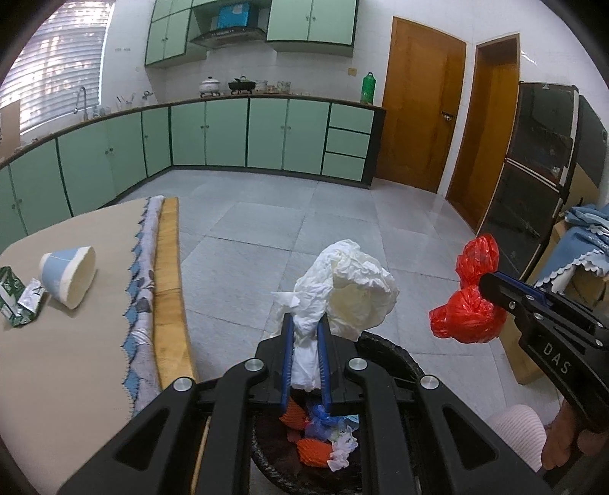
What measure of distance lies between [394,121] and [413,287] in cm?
193.3

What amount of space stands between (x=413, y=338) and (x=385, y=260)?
490mm

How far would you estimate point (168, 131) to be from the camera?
6.131 ft

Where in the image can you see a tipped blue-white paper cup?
(70, 276)

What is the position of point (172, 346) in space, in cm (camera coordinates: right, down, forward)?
(-11.9, 7.9, 17.3)

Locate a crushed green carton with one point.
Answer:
(17, 299)

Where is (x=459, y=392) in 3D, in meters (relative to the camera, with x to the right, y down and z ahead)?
(0.541, 0.470, 0.581)

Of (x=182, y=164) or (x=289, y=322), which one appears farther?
(x=182, y=164)

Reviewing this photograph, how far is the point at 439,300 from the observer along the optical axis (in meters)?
0.954

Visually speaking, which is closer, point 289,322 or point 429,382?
point 429,382

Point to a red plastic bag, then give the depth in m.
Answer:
[469,300], 0.141 m

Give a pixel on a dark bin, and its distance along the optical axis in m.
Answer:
(399, 355), 0.397 m

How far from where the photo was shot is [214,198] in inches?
61.86

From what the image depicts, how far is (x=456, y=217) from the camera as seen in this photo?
1.876 m

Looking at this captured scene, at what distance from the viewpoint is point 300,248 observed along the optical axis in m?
1.176

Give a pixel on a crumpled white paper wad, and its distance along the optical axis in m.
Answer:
[346, 289], 0.121 m

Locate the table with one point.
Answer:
[76, 362]

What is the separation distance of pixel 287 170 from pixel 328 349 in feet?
6.988

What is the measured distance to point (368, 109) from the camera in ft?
5.238

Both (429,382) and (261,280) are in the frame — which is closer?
(429,382)

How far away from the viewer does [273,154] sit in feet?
6.430

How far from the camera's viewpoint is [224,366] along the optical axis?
24.97 inches

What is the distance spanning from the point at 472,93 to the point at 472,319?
2.807 metres
